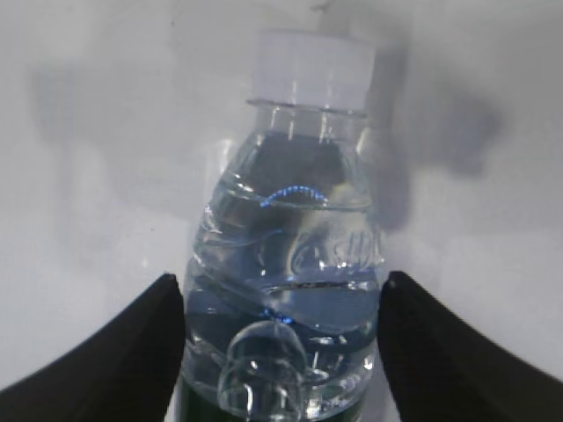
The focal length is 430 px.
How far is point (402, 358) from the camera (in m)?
0.101
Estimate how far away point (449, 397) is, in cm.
7.6
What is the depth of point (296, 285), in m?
0.121
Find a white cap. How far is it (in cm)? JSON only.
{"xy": [313, 69], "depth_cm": 14.4}
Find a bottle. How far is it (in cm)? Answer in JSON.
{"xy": [282, 287], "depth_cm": 12.0}
